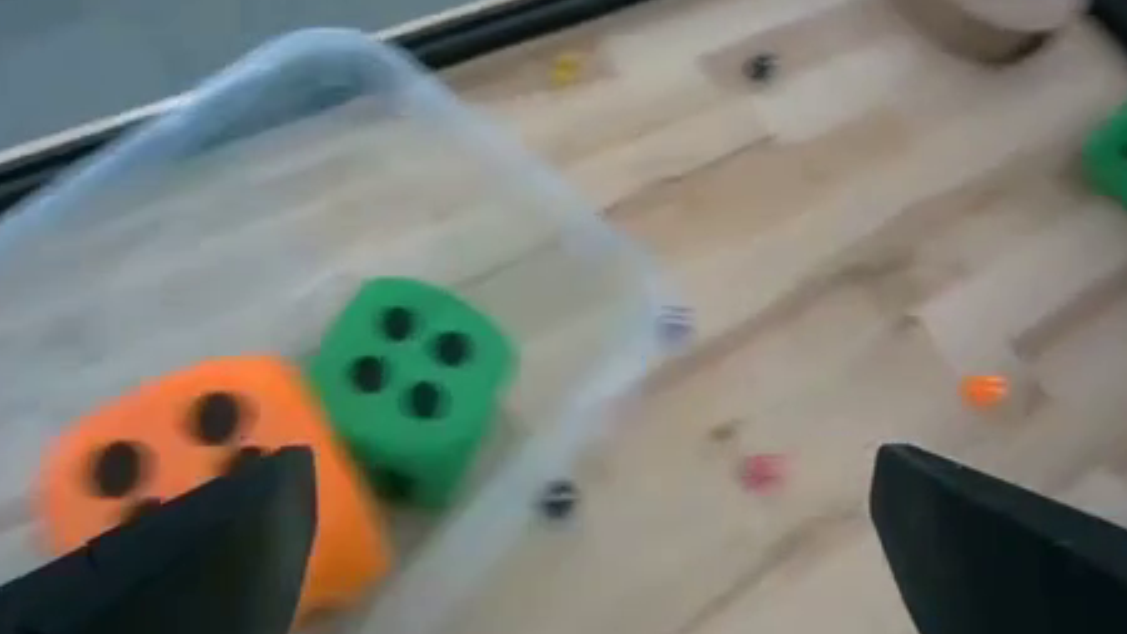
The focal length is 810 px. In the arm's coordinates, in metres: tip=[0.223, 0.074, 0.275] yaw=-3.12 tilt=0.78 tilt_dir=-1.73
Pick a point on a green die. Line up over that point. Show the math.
Green die: pixel (411, 364)
Spot straight below the gripper: (445, 624)
Gap right in the picture ≈ -0.023 m
Gap up in the picture ≈ 0.095 m
Picture right, in the arm's axes = (cos(yaw), sin(yaw)) = (cos(-3.12), sin(-3.12)) = (-1.000, -0.022)
Picture up, in the arm's axes = (-sin(yaw), cos(yaw)) = (0.022, -1.000)
Move = gap right * picture right + gap up * picture up = -0.023 * (-1.000, -0.022) + 0.095 * (0.022, -1.000) = (0.025, -0.094) m
Goal = tip + move = (0.223, 0.074) + (0.025, -0.094) = (0.248, -0.020) m
Distance to move = sqrt(0.025^2 + (-0.094)^2) = 0.097 m
Lined up before moving (within 0.02 m)? 0.097 >= 0.02, so no
